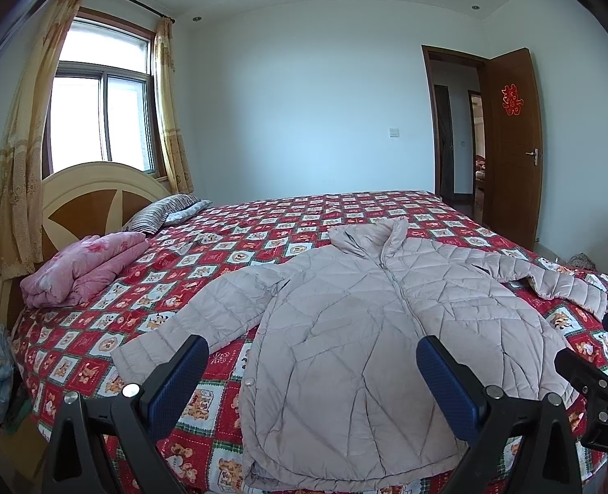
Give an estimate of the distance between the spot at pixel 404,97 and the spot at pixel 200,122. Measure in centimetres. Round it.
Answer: Approximately 214 centimetres.
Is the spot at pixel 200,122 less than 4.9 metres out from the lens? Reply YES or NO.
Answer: YES
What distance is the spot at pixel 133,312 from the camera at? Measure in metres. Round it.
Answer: Looks like 0.51 metres.
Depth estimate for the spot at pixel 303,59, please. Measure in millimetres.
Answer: 2020 millimetres.
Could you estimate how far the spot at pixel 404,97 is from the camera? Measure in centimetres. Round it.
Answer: Maybe 208 centimetres.
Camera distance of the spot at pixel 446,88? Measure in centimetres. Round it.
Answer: Around 311 centimetres.
